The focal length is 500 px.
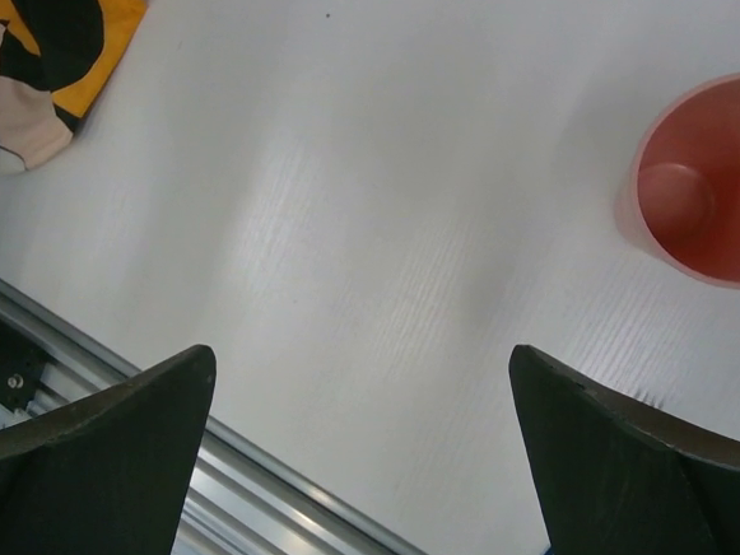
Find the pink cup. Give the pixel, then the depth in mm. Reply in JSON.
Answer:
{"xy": [717, 183], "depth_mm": 301}

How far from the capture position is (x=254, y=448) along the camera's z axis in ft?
1.372

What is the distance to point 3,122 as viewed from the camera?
18.05 inches

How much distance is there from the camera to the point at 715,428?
314 mm

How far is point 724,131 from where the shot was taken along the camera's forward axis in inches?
10.01

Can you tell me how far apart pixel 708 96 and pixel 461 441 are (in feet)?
0.857

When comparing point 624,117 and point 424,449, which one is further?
point 424,449

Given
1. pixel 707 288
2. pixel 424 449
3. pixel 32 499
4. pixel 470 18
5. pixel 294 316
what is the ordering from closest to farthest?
pixel 32 499
pixel 707 288
pixel 470 18
pixel 424 449
pixel 294 316

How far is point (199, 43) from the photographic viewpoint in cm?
41.0

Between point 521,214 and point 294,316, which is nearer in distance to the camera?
point 521,214

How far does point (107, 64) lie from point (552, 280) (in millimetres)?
409

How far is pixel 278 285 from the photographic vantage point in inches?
15.72

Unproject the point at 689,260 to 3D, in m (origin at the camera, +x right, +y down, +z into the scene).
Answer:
(0.194, -0.010, 0.299)

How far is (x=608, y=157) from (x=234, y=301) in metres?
0.298

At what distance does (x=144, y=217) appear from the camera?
0.436 metres

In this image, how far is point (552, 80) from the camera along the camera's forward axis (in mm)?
332

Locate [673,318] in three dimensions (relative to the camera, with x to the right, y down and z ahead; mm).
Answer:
(196, 27, 319)

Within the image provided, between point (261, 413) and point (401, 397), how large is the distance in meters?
0.122
